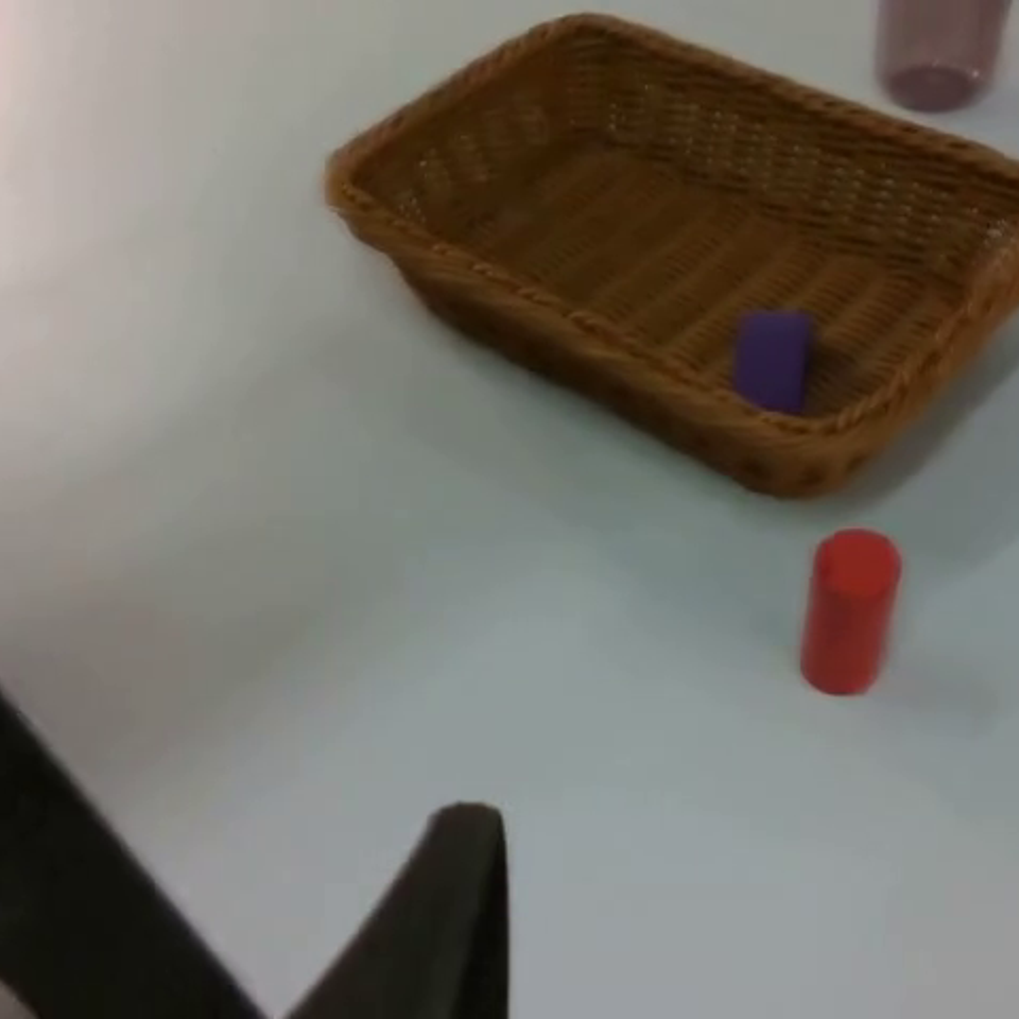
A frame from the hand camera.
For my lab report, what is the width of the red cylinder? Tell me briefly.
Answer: The red cylinder measures 2.7 cm across.
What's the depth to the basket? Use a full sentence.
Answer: The range from the camera to the basket is 51.9 cm.
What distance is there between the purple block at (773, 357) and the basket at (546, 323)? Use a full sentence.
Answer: The distance separating the purple block and the basket is roughly 9.5 cm.
